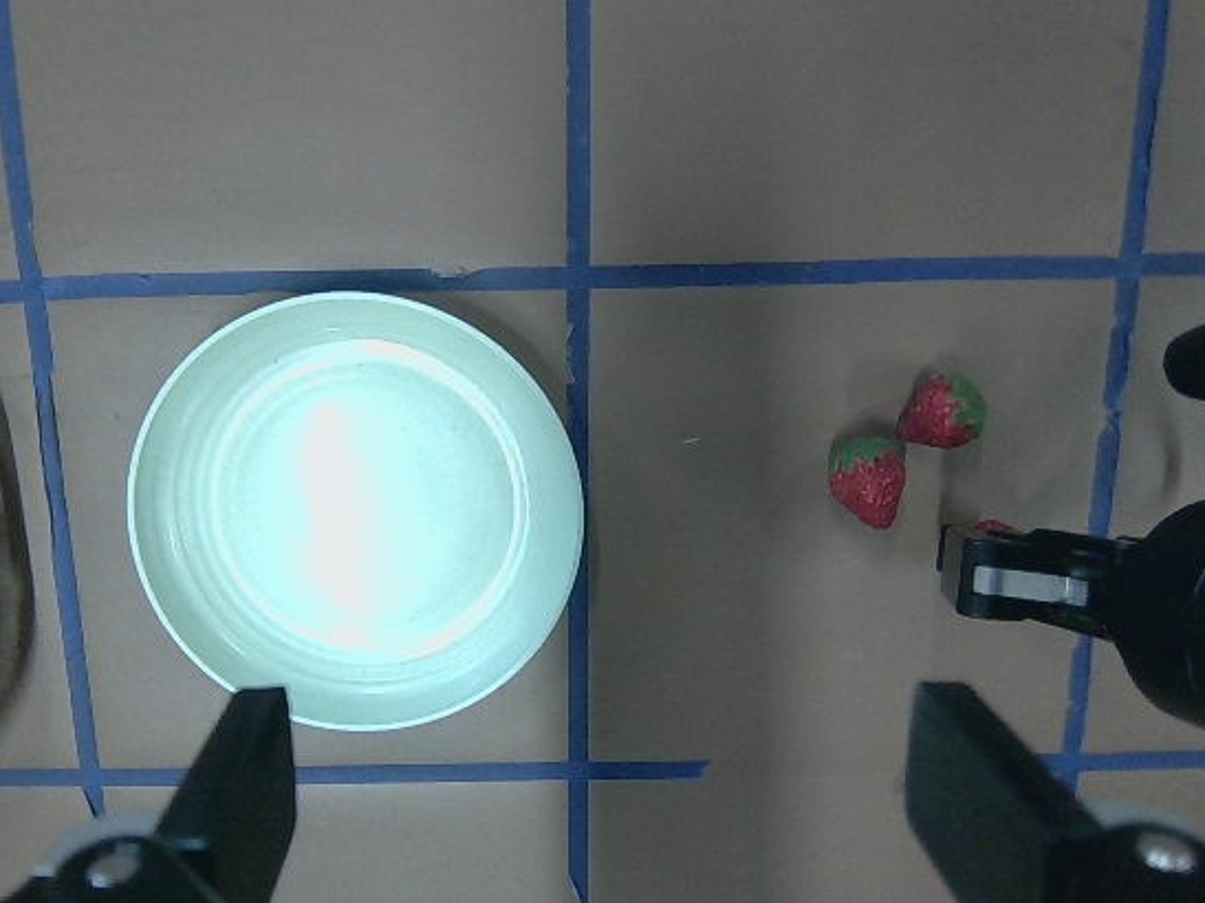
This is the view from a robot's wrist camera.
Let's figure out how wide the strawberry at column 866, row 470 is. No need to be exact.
About 3 centimeters.
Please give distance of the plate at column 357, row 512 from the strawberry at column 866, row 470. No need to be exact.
About 22 centimeters.
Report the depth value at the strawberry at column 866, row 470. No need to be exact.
About 44 centimeters.
